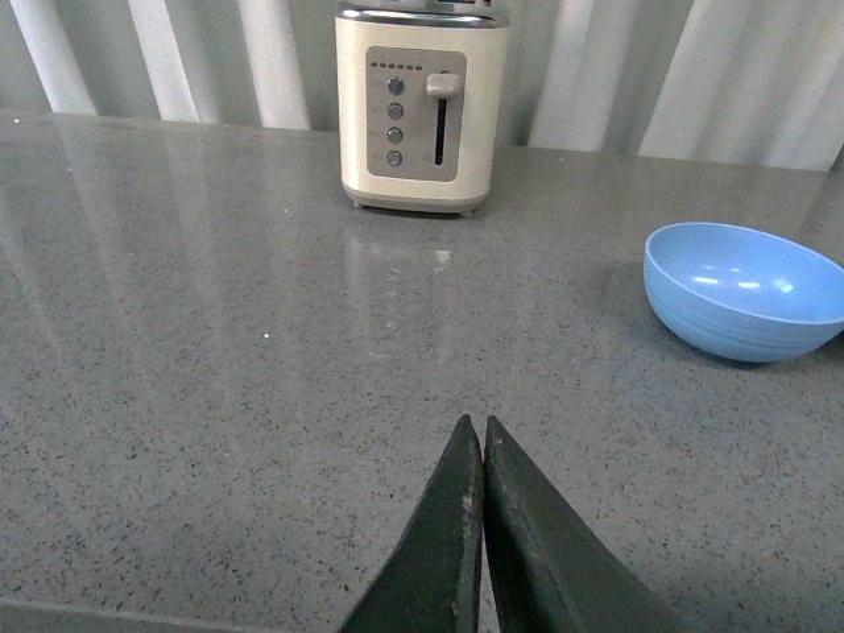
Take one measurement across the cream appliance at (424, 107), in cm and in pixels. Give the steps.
Actual span ≈ 14.1 cm
Endpoints: (339, 107), (497, 107)
Span in pixels = 497 − 339 = 158 px
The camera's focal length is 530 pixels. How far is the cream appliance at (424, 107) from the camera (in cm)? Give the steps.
Depth = focal length × actual span ÷ span in pixels = 530 × 14.1 ÷ 158 = 47.3 cm
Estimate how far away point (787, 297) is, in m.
0.383
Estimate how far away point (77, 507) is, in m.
0.245
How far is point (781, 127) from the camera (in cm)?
71.3
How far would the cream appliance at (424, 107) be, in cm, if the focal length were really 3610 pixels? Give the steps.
Depth = focal length × actual span ÷ span in pixels = 3610 × 14.1 ÷ 158 = 322.2 cm
